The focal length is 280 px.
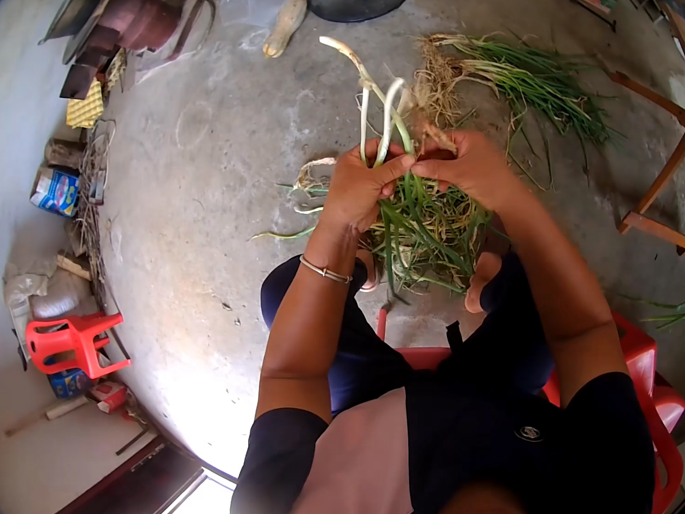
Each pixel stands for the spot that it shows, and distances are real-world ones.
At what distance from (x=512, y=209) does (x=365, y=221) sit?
16.2cm

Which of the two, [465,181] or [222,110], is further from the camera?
[222,110]

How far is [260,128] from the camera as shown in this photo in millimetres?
880

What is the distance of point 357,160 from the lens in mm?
302

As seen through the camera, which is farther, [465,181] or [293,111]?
[293,111]

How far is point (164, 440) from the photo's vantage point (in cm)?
139.4

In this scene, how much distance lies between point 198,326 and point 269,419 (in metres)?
0.974

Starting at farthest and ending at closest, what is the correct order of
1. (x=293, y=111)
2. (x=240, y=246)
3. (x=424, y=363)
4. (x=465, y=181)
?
1. (x=240, y=246)
2. (x=293, y=111)
3. (x=424, y=363)
4. (x=465, y=181)

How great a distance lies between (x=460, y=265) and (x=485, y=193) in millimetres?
553

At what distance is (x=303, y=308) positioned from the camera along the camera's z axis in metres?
0.318

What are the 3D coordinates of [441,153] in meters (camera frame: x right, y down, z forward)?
(0.115, -0.121, 0.302)

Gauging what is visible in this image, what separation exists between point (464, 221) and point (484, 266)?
0.448 ft

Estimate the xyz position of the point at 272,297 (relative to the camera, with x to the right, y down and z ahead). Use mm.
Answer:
(-103, 59, 403)

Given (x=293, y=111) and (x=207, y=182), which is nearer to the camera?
(x=293, y=111)

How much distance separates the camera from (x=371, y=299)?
851mm

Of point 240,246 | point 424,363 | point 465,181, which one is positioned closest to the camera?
point 465,181

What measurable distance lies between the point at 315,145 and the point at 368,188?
0.616 meters

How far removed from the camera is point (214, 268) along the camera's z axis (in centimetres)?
101.1

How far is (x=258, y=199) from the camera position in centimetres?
91.7

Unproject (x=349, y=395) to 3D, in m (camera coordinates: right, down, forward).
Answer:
(0.011, 0.222, 0.417)

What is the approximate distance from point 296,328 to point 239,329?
79.4cm

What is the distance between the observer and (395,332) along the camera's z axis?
0.839 metres

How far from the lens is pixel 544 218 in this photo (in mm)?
237
